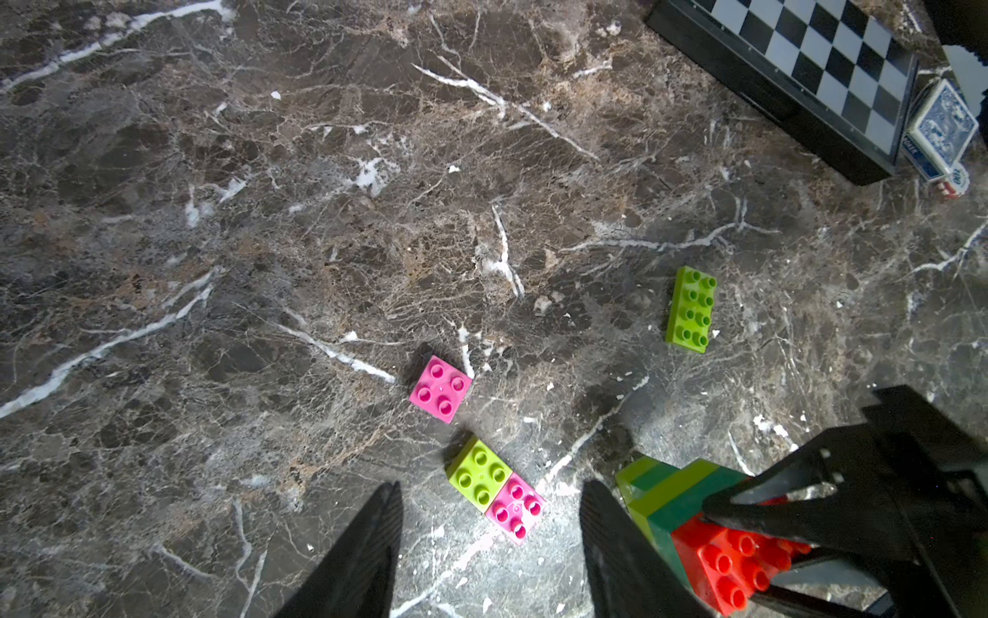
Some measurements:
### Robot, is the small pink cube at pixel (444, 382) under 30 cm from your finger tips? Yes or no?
Yes.

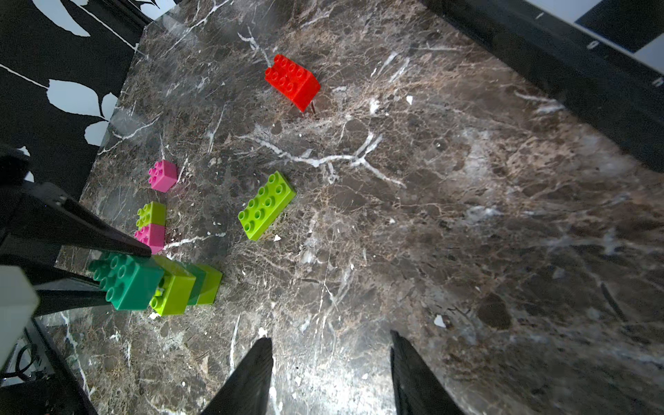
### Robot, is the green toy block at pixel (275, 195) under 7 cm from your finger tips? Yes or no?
No.

